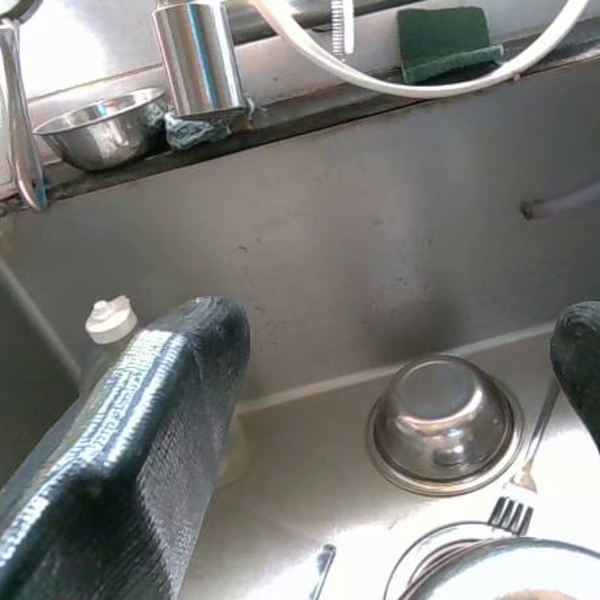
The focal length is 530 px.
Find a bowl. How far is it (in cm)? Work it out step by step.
Pixel: (112, 131)
Edge pixels: (54, 151), (164, 114)
Size in the image = sqrt((164 - 54)^2 + (151 - 114)^2) = 116 px
Real size: about 7.3 cm
Depth = focal length * real size / size in the image = 530 * 7.3 / 116 = 33.4 cm
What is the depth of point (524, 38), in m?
0.381
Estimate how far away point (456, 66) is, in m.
0.336
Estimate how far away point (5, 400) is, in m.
0.343
